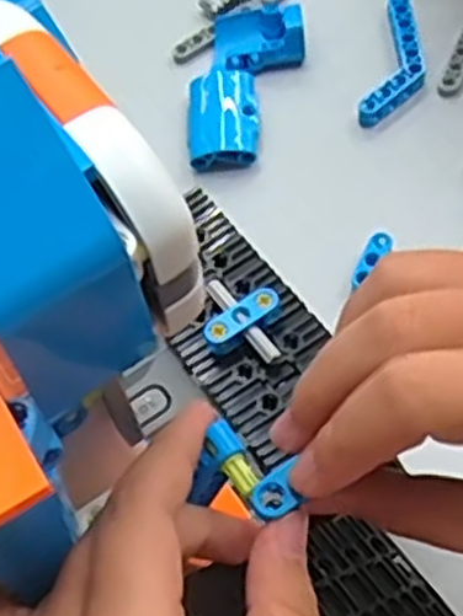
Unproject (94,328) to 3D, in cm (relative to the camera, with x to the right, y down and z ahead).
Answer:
(-2.8, 0.4, 18.3)

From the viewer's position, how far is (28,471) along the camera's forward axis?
0.17m

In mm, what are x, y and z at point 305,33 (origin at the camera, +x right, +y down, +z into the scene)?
(37, -139, 478)

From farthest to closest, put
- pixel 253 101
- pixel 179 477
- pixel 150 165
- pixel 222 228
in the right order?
pixel 253 101 → pixel 222 228 → pixel 179 477 → pixel 150 165

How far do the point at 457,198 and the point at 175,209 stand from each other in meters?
0.26

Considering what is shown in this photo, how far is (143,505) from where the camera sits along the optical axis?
20.4 cm

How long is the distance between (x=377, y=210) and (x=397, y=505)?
8.59 inches

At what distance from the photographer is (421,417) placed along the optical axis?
7.54 inches

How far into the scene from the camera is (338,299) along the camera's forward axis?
0.40m

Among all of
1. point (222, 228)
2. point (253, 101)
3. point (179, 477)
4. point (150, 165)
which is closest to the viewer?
point (150, 165)

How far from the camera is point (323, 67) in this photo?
1.530 ft

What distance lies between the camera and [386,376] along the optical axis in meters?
0.20

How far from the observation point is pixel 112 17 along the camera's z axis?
49.4 cm

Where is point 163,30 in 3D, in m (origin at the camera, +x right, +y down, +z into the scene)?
(-0.037, -0.146, 0.487)

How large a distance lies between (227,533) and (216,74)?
0.944 ft

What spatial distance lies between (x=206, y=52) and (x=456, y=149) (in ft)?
0.45

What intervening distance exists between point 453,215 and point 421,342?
0.23 metres

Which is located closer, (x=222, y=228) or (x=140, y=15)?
(x=222, y=228)

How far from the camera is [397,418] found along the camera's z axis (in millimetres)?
194

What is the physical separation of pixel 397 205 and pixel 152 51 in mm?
157

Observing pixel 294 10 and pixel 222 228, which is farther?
pixel 294 10

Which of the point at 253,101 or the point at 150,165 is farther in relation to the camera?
the point at 253,101

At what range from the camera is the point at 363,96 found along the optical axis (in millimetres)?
451
